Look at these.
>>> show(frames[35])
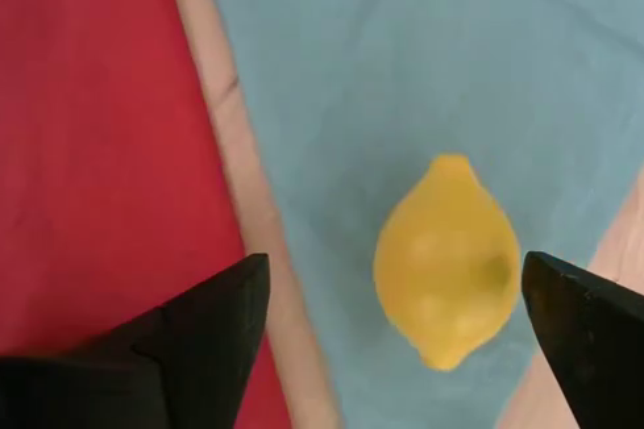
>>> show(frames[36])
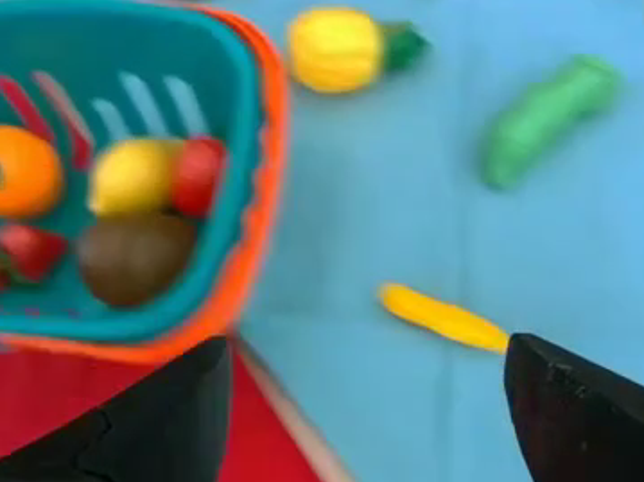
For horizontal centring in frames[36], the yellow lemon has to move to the right.
